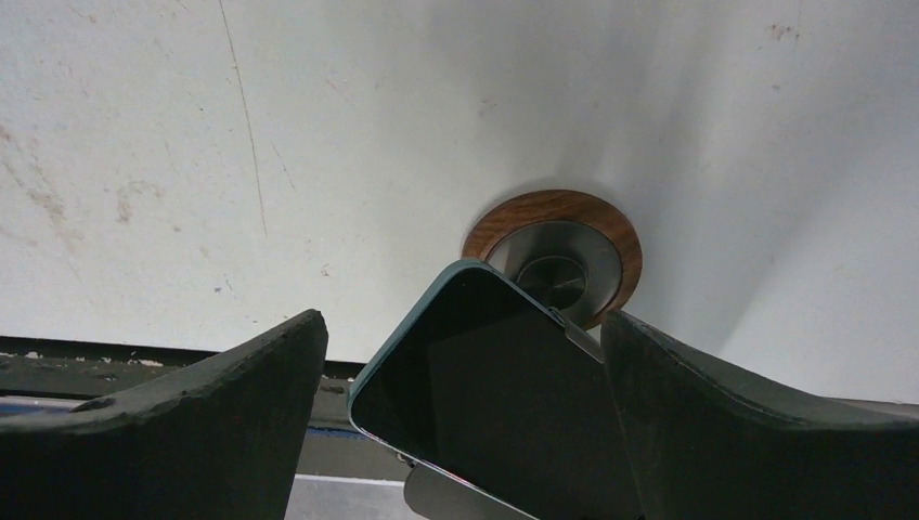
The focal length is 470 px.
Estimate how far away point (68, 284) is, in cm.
27.0
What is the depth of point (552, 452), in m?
0.18
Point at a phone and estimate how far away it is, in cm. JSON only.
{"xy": [480, 395], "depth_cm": 16.8}
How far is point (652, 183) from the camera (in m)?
0.22
